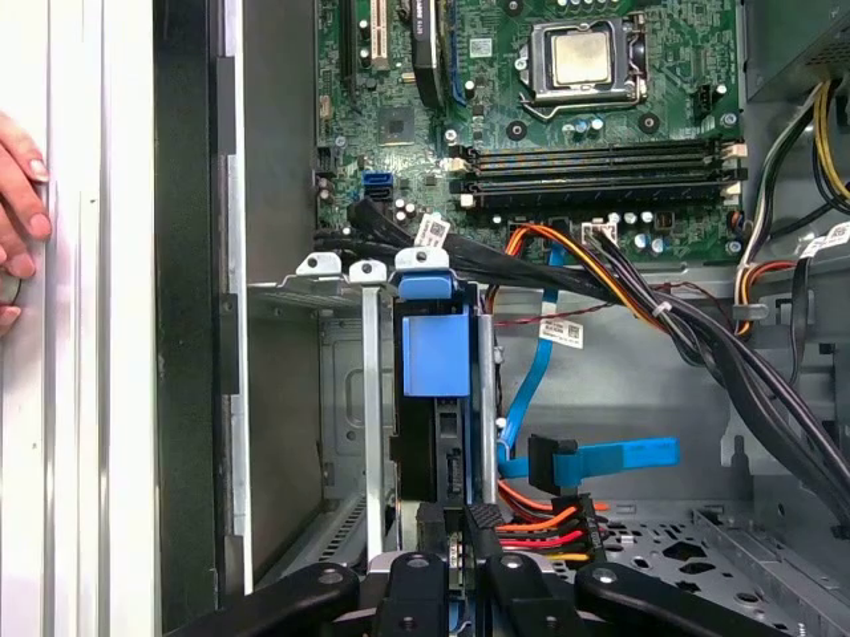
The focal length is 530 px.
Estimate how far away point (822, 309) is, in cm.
23.2
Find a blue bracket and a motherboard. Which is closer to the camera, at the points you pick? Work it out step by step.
Blue bracket: pixel (632, 451), depth: about 14.6 cm
Motherboard: pixel (577, 116), depth: about 30.8 cm
Depths: 14.6 < 30.8
Answer: blue bracket
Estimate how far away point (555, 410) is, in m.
0.325
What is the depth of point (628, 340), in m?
0.321
